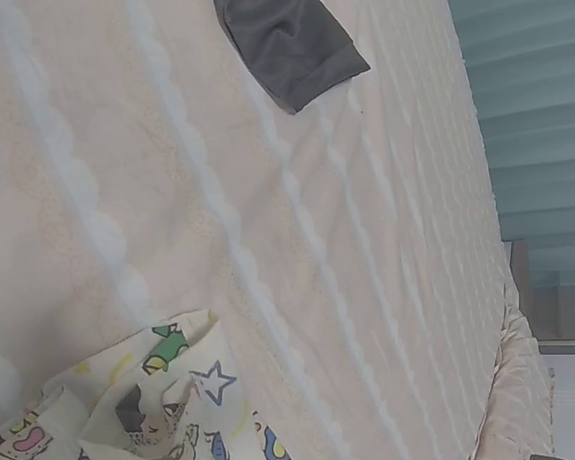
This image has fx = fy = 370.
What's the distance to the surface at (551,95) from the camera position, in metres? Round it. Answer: 1.10 metres
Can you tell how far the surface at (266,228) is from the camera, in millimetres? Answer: 273 millimetres
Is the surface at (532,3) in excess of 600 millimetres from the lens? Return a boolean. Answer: True
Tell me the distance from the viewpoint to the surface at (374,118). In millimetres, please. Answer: 434 millimetres
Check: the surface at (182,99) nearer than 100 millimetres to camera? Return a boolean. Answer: False
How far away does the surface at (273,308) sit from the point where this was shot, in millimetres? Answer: 266 millimetres
